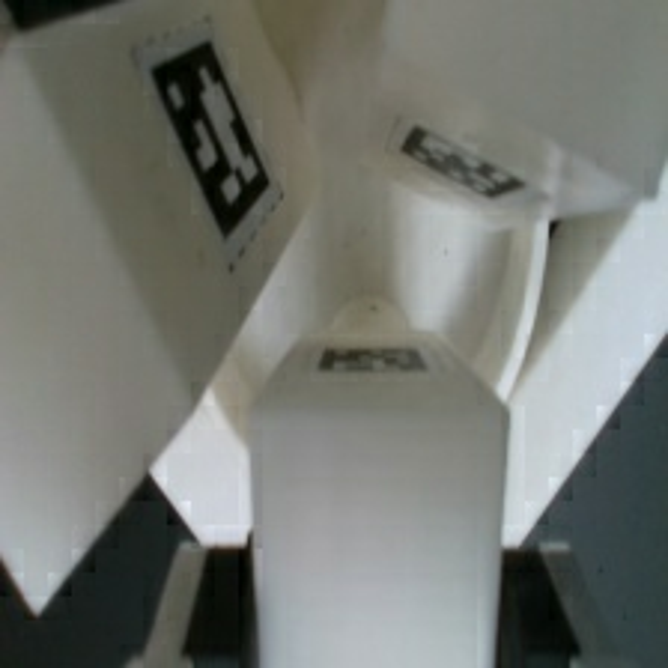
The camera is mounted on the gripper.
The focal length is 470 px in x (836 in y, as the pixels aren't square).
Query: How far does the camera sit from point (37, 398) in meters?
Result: About 0.069 m.
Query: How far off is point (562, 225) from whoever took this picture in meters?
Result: About 0.143 m.
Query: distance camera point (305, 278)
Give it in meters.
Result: About 0.147 m.
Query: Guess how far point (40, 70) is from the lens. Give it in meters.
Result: About 0.064 m.
